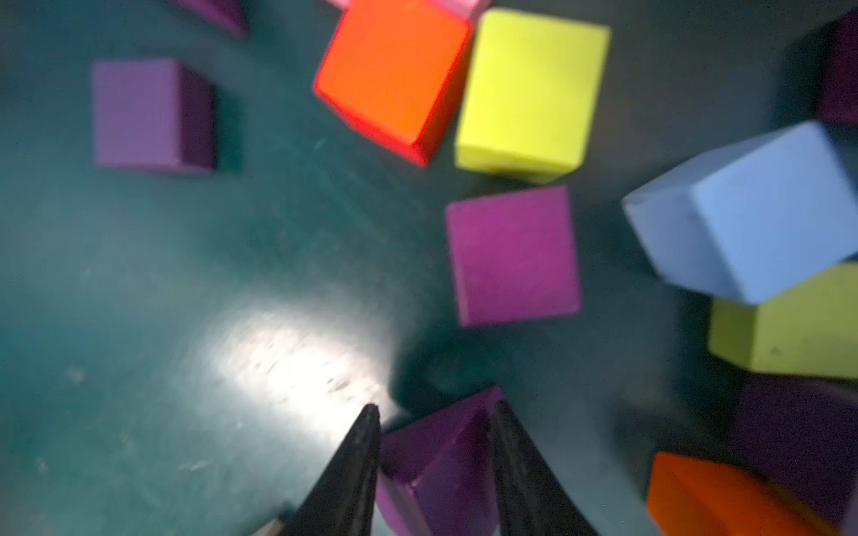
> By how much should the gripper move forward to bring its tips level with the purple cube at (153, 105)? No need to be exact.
I'd say 0.04 metres.
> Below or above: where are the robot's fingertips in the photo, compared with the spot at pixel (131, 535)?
In the photo, the robot's fingertips are above the spot at pixel (131, 535).
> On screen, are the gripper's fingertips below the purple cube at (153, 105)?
Yes.
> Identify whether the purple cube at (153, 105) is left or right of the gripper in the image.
From what I can see, left.
